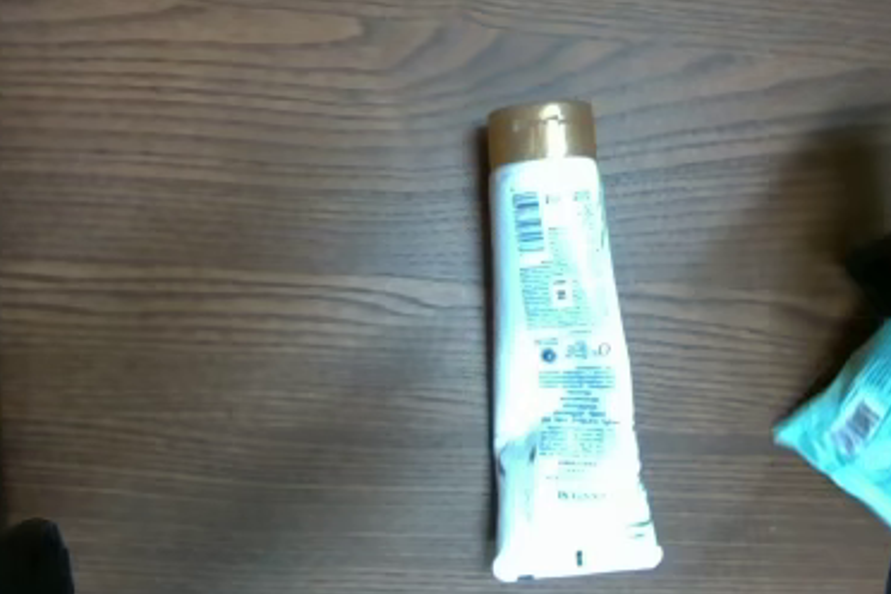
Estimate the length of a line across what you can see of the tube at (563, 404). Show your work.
Real size ≈ 20.7 cm
Endpoints: (537, 103), (578, 573)
Apparent size = √((578 - 537)² + (573 - 103)²) = 472 px
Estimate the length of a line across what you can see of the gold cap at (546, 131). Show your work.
Real size ≈ 4.5 cm
Endpoints: (489, 138), (591, 126)
Apparent size = √((591 - 489)² + (138 - 126)²) = 103 px
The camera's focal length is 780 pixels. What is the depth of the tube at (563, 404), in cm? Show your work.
Distance = focal length × real size / apparent size = 780 × 20.7 / 472 = 34.2 cm
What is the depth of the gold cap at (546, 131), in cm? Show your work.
Distance = focal length × real size / apparent size = 780 × 4.5 / 103 = 34.1 cm
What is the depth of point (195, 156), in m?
0.355
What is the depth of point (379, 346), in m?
0.363
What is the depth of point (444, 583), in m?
0.364
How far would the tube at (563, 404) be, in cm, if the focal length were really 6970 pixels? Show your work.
Distance = focal length × real size / apparent size = 6970 × 20.7 / 472 = 305.7 cm
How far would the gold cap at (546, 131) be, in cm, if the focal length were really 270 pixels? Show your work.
Distance = focal length × real size / apparent size = 270 × 4.5 / 103 = 11.8 cm
